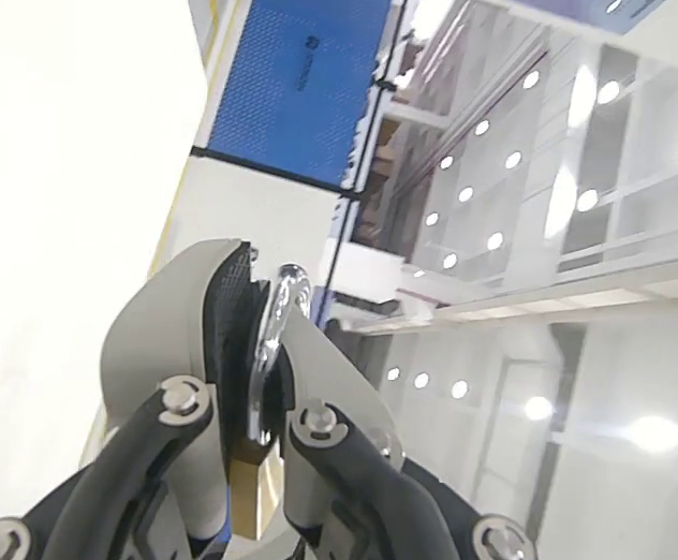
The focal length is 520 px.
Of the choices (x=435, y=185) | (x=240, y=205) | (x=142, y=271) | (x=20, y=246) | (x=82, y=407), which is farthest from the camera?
(x=435, y=185)

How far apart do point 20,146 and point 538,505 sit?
277.54 inches

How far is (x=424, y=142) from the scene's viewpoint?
8103 mm

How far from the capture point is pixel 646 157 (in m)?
5.304

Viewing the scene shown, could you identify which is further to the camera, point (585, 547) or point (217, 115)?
point (585, 547)

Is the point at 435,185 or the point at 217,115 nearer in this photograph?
the point at 217,115

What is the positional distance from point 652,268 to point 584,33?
248.7cm

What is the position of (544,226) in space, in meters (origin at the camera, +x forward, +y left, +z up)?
(6.213, -2.324, 0.602)

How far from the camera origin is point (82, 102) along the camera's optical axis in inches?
12.36

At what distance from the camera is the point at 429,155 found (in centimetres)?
813.5

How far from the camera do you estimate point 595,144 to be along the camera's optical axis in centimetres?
589.6

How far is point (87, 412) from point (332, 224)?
9.242ft

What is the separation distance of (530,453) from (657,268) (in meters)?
2.687

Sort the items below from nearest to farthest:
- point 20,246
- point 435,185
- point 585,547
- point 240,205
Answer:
point 20,246
point 240,205
point 585,547
point 435,185

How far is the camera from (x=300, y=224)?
129.68 inches

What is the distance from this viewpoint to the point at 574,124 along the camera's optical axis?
599.9cm

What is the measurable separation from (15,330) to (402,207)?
7.981 m

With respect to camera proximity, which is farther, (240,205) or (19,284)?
(240,205)

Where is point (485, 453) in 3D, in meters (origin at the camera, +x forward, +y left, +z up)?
(7.139, -1.960, -2.333)

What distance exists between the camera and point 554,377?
6.447m

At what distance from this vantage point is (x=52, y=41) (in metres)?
0.257

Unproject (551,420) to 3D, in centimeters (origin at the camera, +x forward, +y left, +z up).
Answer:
(632.6, -248.7, -164.7)

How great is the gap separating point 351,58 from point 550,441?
5.038m
